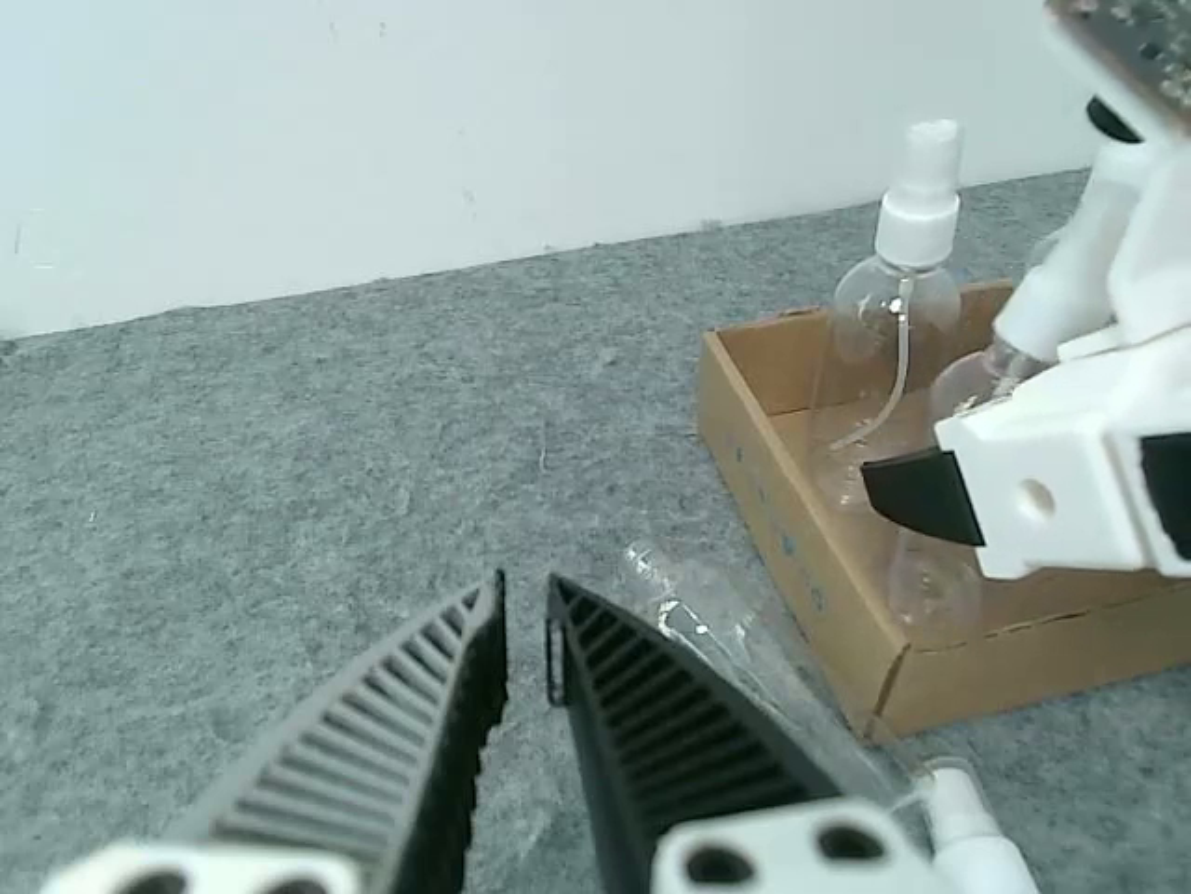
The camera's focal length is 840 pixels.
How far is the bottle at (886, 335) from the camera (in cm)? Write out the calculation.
Real span ≈ 14.0 cm
Edge pixels: (844, 507), (940, 122)
Apparent span = √((940 - 844)² + (507 - 122)²) = 397 px
Depth = focal length × real span / apparent span = 840 × 14.0 / 397 = 29.6 cm
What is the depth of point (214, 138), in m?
0.419
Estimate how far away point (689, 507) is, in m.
0.346
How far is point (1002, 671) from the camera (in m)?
0.254
